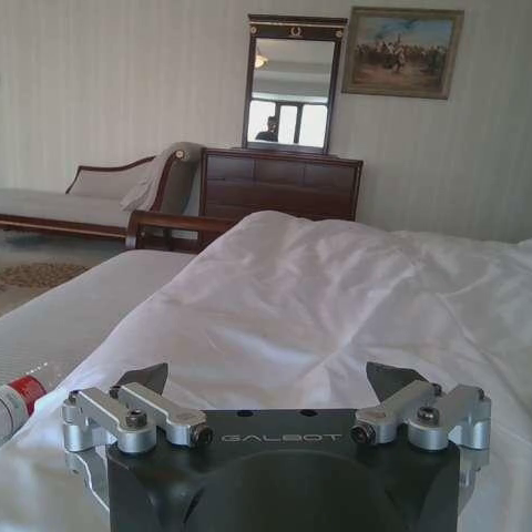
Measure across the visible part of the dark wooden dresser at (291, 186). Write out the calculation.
Real span ≈ 112.6 cm
Edges: (202, 183), (358, 189)
Span in the image = √((358 - 202)² + (189 - 183)²) = 156 px
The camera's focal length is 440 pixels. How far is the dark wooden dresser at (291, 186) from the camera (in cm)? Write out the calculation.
Distance = focal length · real span / span in the image = 440 · 112.6 / 156 = 317.6 cm
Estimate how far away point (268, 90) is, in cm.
342.3
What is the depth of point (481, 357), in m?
0.555
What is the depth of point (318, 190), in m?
3.125
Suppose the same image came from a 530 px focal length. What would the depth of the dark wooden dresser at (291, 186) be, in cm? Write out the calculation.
Distance = focal length · real span / span in the image = 530 · 112.6 / 156 = 382.6 cm
